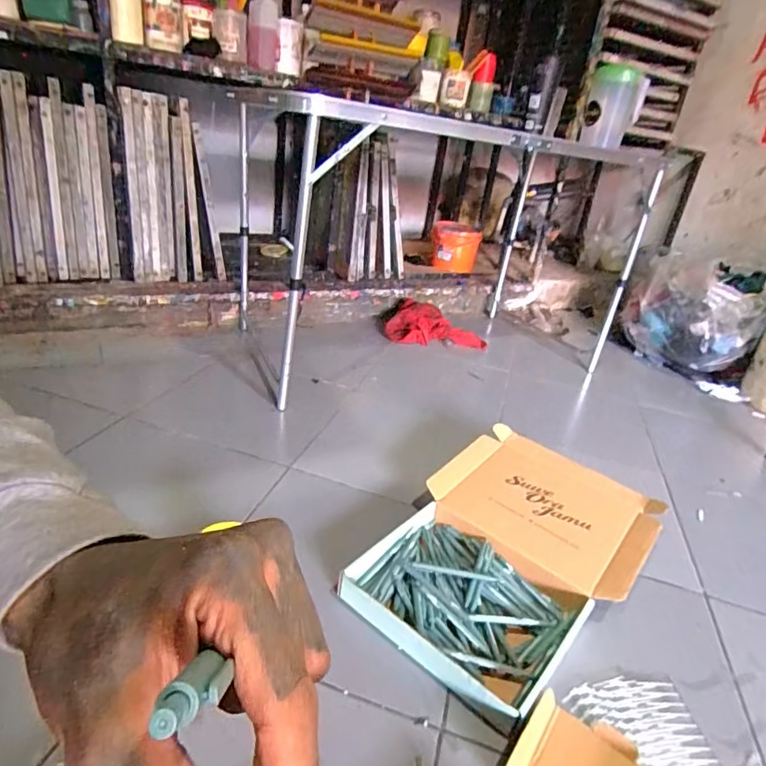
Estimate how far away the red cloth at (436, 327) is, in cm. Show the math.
Endpoints: (383, 332), (486, 342)
Real size ≈ 37.1 cm
Apparent size = sqrt((486 - 383)^2 + (342 - 332)^2) = 103 px
Focal length ≈ 510 px
Depth = focal length * real size / apparent size = 510 * 37.1 / 103 = 183.7 cm
